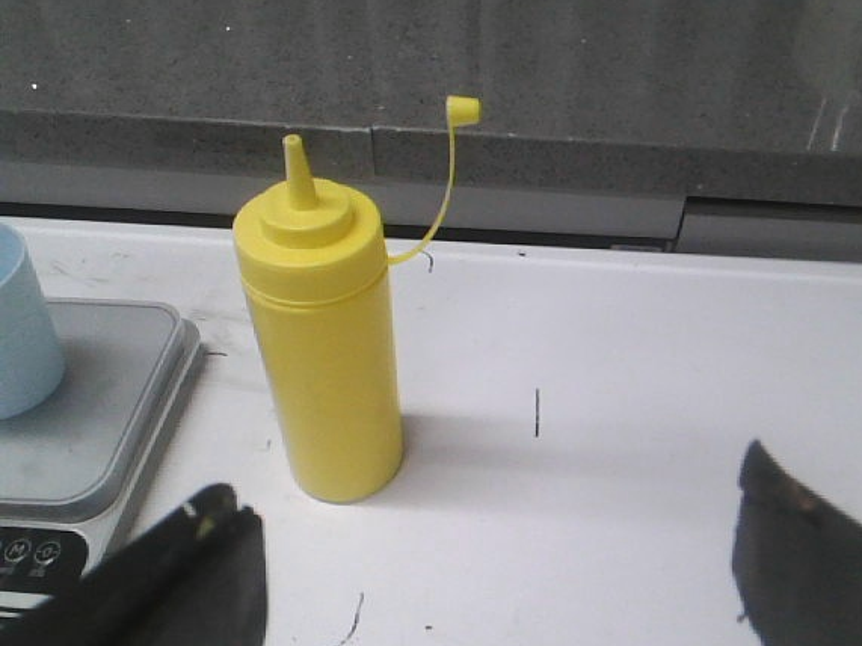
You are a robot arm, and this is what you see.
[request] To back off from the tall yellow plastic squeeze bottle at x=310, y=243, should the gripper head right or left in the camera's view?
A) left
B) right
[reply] B)
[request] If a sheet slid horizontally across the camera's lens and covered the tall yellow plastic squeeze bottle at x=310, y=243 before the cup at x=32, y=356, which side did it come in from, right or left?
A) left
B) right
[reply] B)
